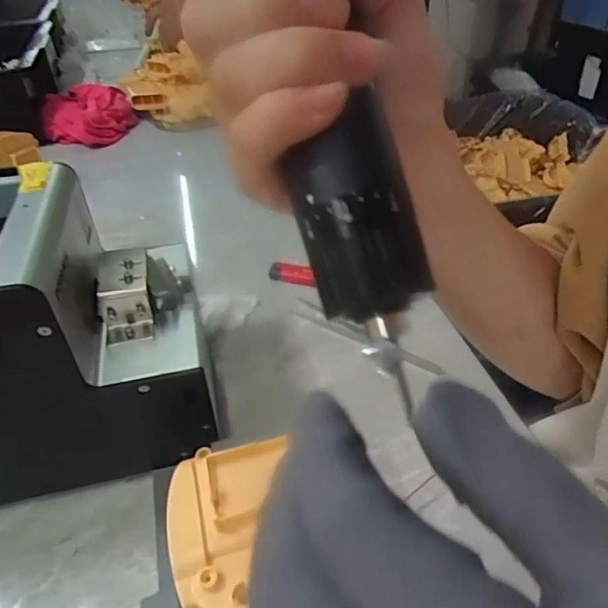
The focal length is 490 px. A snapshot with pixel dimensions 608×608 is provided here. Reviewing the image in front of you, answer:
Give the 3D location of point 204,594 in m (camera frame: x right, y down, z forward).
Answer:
(-0.039, 0.113, 0.192)

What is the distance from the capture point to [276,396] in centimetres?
33.7

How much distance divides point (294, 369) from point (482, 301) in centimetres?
16.8

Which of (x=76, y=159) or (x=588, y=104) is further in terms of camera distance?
(x=588, y=104)

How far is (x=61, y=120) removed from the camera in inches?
27.47

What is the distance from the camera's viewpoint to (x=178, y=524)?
0.21 m

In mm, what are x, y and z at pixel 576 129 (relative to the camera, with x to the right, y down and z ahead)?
(488, -312, 881)

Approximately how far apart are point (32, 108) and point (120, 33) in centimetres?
67.6

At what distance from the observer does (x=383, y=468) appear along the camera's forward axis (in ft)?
0.96

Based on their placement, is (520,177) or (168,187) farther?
(520,177)

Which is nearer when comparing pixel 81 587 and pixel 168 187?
pixel 81 587

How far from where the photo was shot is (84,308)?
11.17 inches

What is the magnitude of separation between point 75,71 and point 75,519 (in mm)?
1013

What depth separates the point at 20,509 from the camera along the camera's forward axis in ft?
0.91

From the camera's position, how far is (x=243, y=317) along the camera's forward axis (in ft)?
1.30

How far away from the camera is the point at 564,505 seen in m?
0.11

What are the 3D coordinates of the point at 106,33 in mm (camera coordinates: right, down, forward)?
(-488, -668, 1215)

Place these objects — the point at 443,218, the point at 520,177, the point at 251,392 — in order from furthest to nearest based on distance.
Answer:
the point at 520,177, the point at 251,392, the point at 443,218

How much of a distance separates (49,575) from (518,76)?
232.0 centimetres

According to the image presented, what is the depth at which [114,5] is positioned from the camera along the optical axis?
1.24 meters

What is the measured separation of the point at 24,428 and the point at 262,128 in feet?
1.46

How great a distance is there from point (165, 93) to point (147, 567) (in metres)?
0.72

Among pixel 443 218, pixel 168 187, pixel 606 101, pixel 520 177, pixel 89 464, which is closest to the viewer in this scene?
pixel 443 218
